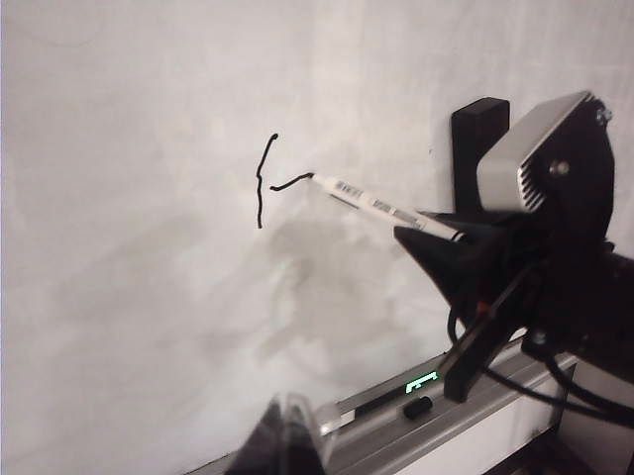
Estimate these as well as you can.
What's the camera depth reading for the point at 598,116? Round it. Use a full sentence.
Looking through the camera, the point at 598,116 is about 19 centimeters away.
What's the camera depth reading for the point at 478,321? Round it. Use a full sentence.
Looking through the camera, the point at 478,321 is about 23 centimeters away.
What's the camera depth reading for the whiteboard tray at 466,417? Round it. Use a full sentence.
Looking through the camera, the whiteboard tray at 466,417 is about 51 centimeters away.
What's the camera depth reading for the point at 418,113? Round it. Use a full sentence.
Looking through the camera, the point at 418,113 is about 39 centimeters away.
What's the camera depth reading for the point at 557,169? Round it. Use a full sentence.
Looking through the camera, the point at 557,169 is about 18 centimeters away.
What's the camera depth reading for the point at 222,42? Round it. Use a full sentence.
Looking through the camera, the point at 222,42 is about 28 centimeters away.
Let me know the depth of the point at 271,109. Round it. Tell me briefly.
The depth at the point at 271,109 is 31 centimeters.
